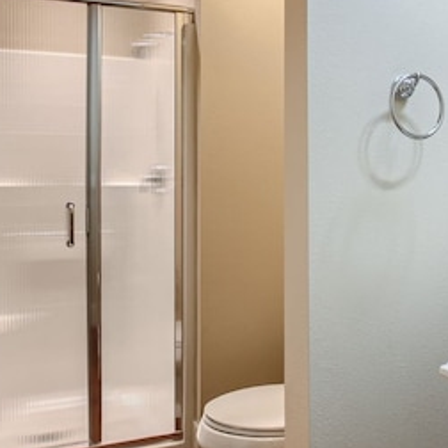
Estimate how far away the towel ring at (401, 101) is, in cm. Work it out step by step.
Endpoints: (417, 71), (417, 141)
True size ≈ 18.7 cm
Apparent size = 141 - 71 = 70 px
Focal length ≈ 520 px
Depth = focal length * true size / apparent size = 520 * 18.7 / 70 = 138.9 cm
